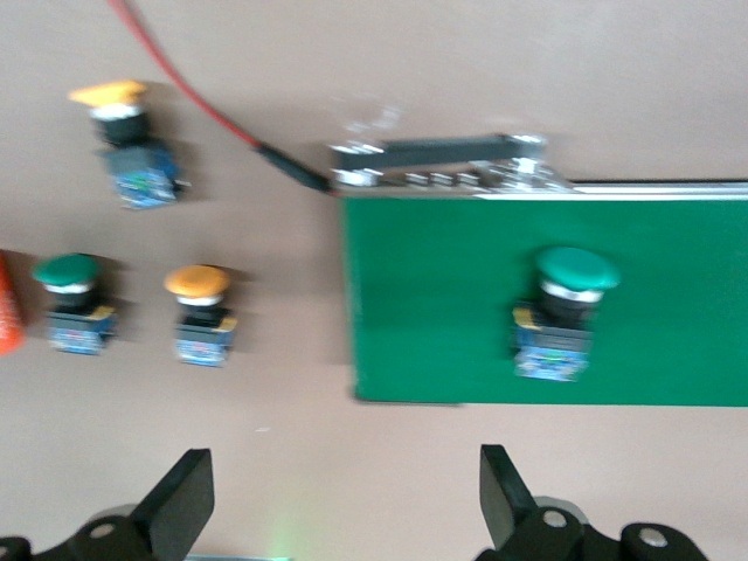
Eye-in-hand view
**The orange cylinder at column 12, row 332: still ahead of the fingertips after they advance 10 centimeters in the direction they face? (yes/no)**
Yes

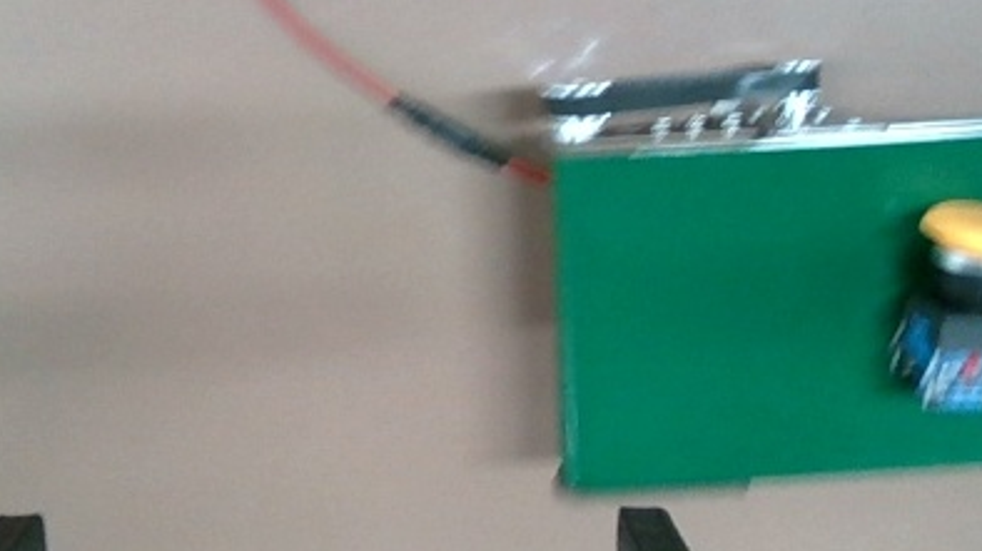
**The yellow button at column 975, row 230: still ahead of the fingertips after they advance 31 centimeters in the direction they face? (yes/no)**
No

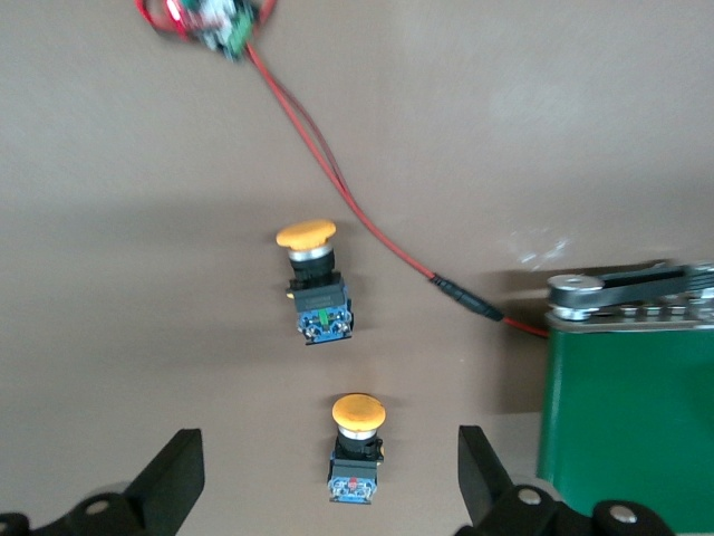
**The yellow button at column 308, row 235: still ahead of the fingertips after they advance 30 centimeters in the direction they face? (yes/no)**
No

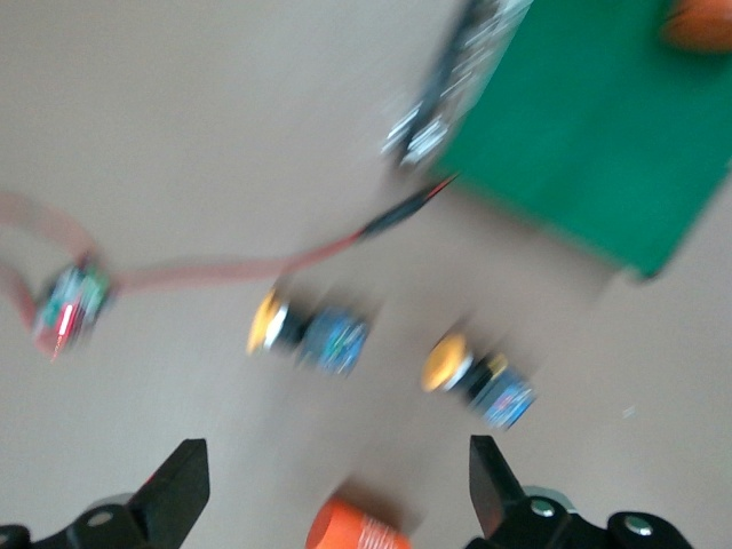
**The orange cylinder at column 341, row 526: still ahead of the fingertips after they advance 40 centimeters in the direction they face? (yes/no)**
No

